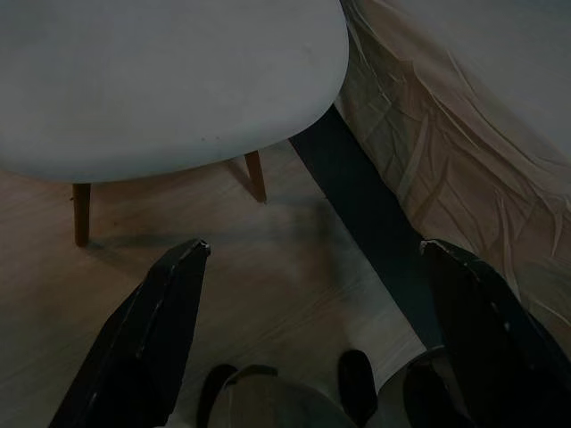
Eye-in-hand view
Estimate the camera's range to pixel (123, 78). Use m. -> Depth: 0.360 m.
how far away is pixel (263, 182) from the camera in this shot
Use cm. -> Looks like 82.7 cm.
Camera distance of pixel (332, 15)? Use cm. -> The depth is 44.6 cm.
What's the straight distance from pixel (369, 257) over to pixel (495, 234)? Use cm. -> approx 34.0 cm
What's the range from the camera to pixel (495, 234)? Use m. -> Close to 0.503 m.
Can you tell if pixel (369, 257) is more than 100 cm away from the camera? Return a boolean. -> False
